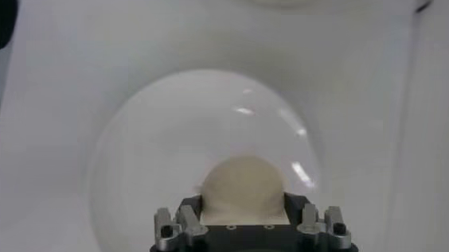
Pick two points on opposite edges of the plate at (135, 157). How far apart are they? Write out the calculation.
Physical size ≈ 29.2 cm
Edge pixels: (91, 210), (293, 113)
Apparent size = √((293 - 91)² + (210 - 113)²) = 224 px
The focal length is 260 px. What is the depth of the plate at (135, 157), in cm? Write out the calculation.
Distance from the camera = focal length × physical size / apparent size = 260 × 29.2 / 224 = 33.9 cm
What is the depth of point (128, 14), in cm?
34.1
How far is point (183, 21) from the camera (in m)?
0.360
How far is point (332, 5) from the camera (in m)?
0.423
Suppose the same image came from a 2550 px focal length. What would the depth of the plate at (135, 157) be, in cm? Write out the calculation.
Distance from the camera = focal length × physical size / apparent size = 2550 × 29.2 / 224 = 332.4 cm
